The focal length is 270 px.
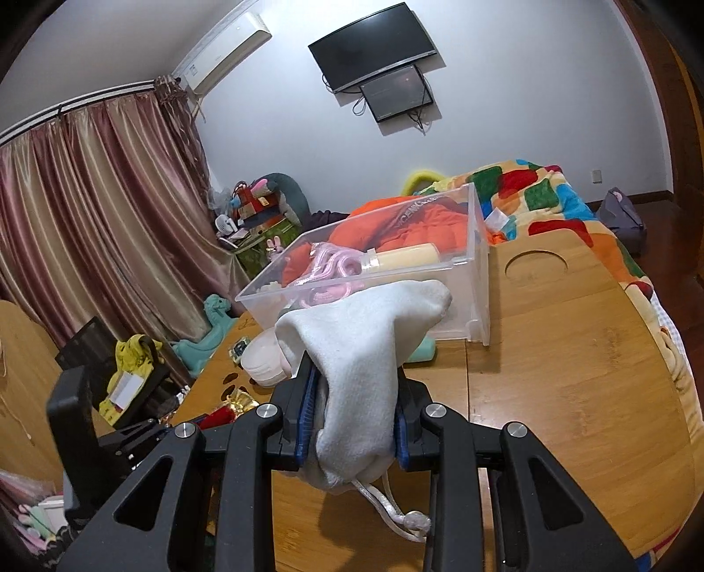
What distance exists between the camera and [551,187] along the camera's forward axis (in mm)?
533

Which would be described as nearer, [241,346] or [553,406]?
[553,406]

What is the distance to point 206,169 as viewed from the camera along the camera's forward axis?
2.006m

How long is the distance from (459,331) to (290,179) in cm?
197.5

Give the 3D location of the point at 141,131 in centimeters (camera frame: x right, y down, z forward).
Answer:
(-159.3, -124.6, 137.0)

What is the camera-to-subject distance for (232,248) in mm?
1924

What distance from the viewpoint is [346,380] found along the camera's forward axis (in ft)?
0.243

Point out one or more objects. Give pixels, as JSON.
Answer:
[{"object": "clear bin", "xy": [477, 281]}]

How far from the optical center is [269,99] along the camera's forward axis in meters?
1.599

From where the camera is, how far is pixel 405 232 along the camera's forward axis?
32.6cm

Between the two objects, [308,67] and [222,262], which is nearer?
[308,67]

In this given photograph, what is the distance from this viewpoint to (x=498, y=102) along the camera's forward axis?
46.11 inches

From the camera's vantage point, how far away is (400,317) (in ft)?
0.295

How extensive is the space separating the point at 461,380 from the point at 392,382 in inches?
4.66

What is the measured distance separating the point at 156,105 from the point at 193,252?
1.411m

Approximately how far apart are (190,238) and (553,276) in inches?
82.64

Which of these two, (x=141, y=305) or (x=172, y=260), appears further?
(x=172, y=260)

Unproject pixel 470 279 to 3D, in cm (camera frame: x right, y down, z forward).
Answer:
(7.8, -0.8, 16.1)
